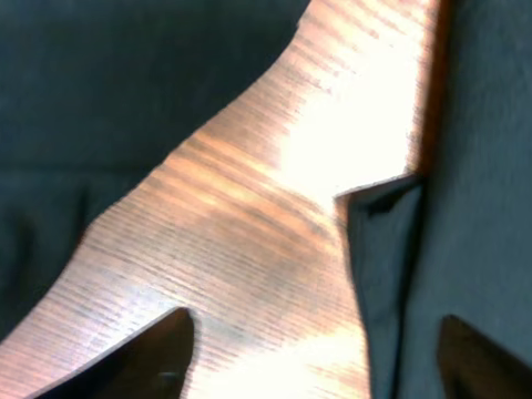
tip-to-black garment near <99, 77> offset: Left: 3in, up: 2in and forward: 2in.
